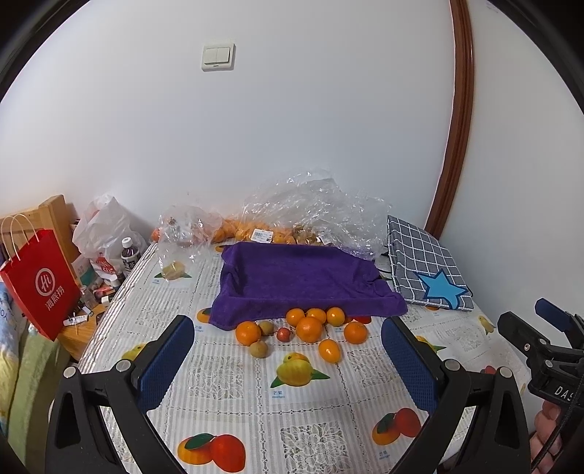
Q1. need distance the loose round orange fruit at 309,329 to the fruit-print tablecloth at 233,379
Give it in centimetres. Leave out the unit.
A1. 14

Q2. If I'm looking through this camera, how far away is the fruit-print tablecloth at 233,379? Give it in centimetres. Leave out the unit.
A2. 27

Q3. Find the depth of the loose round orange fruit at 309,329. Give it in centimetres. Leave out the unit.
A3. 34

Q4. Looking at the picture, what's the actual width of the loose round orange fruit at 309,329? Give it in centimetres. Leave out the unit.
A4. 4

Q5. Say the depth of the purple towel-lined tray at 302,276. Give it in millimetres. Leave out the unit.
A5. 507

